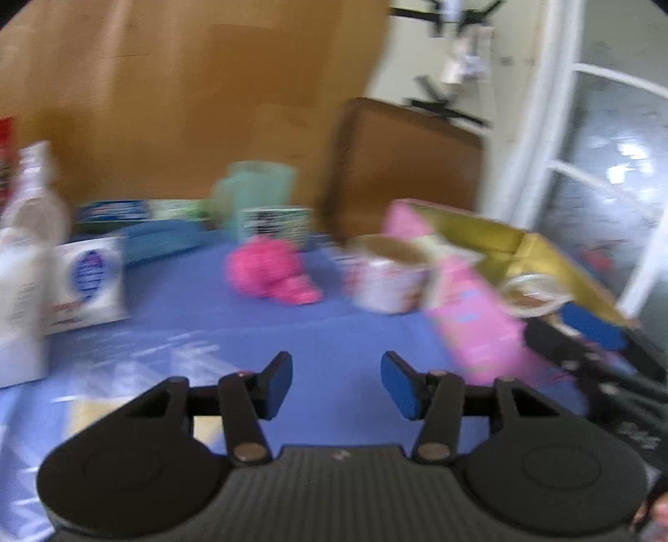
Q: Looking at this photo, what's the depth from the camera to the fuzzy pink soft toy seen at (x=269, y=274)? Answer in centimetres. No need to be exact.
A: 27 cm
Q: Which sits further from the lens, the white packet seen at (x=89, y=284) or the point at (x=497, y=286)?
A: The point at (x=497, y=286)
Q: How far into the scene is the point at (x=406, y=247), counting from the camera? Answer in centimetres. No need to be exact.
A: 33 cm
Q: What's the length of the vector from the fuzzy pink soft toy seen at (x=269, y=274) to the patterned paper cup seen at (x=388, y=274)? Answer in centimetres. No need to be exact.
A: 11 cm
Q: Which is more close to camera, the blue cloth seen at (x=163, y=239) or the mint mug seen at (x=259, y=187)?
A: The blue cloth
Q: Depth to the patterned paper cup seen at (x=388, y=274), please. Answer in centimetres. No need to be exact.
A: 29 cm
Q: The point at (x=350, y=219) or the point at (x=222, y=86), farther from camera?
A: The point at (x=350, y=219)
